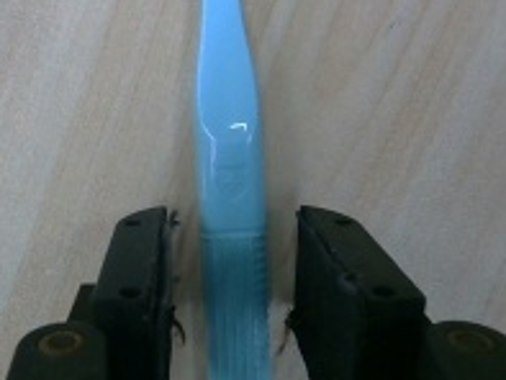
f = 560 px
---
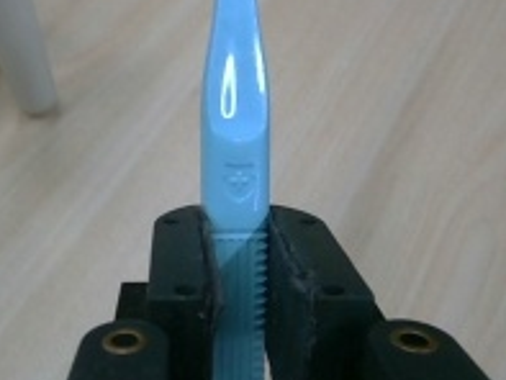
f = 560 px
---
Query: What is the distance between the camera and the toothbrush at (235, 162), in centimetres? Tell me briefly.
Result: Estimated at 9.6 centimetres.
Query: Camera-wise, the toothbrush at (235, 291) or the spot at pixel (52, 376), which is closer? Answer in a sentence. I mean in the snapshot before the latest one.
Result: The closer one is the spot at pixel (52, 376).
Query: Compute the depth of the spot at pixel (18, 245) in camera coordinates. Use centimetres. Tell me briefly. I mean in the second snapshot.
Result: Looks like 19.8 centimetres.
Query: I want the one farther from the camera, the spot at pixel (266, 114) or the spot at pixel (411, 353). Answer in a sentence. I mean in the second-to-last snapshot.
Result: I'd go with the spot at pixel (266, 114).
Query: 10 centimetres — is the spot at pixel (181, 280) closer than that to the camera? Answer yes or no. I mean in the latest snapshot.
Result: yes
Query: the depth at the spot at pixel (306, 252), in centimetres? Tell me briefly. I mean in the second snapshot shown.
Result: 8.8 centimetres from the camera.
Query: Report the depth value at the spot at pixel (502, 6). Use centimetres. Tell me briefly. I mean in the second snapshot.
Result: 28.1 centimetres, roughly.
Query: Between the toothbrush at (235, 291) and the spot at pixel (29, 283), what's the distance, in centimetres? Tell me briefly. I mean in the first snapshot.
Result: About 4.3 centimetres, straight-line.
